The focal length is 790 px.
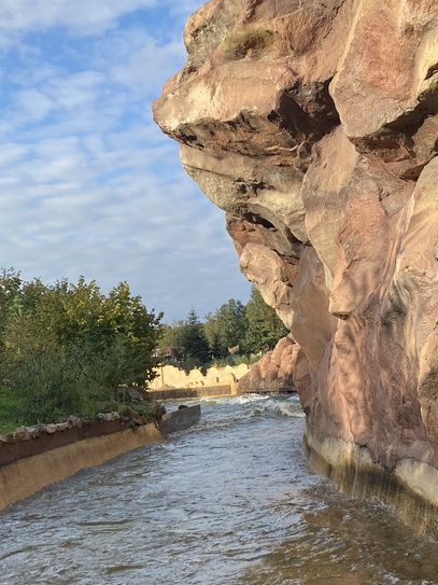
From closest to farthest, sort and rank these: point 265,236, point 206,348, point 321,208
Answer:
point 321,208
point 265,236
point 206,348

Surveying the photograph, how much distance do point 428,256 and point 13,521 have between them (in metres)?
6.42

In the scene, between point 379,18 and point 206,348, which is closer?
point 379,18

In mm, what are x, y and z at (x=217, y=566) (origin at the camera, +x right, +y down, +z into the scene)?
(-10, 2613, 7314)

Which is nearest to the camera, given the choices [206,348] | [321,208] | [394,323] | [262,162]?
[394,323]

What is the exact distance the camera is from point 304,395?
17927 millimetres

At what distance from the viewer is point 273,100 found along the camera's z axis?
13.1m

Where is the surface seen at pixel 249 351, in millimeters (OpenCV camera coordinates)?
(2279, 4502, 59477)

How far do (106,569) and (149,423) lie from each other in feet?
48.0

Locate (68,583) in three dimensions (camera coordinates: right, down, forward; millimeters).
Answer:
(-1391, 2672, 7024)

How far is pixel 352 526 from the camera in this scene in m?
8.66

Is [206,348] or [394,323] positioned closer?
[394,323]

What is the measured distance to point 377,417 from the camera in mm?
10377

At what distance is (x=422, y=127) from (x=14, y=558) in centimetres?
639

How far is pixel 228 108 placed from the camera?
13.9 meters

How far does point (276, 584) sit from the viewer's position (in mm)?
6459

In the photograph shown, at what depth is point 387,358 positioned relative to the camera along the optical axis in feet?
31.0

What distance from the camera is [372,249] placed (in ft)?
35.4

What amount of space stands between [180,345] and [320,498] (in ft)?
183

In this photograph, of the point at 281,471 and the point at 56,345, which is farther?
the point at 56,345

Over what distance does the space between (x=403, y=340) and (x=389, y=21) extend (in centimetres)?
342

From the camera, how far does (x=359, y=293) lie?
10.8 m

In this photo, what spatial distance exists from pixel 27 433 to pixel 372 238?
6654 mm
